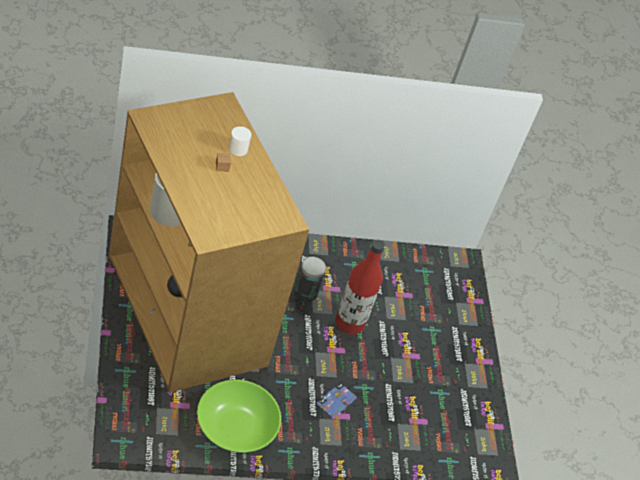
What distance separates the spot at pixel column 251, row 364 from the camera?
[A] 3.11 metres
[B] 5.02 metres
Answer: A
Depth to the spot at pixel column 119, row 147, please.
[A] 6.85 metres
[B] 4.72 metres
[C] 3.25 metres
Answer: C
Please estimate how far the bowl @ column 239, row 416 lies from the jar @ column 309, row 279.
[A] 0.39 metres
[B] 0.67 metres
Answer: A
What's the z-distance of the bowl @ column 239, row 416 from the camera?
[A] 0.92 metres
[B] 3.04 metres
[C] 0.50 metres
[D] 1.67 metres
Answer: B
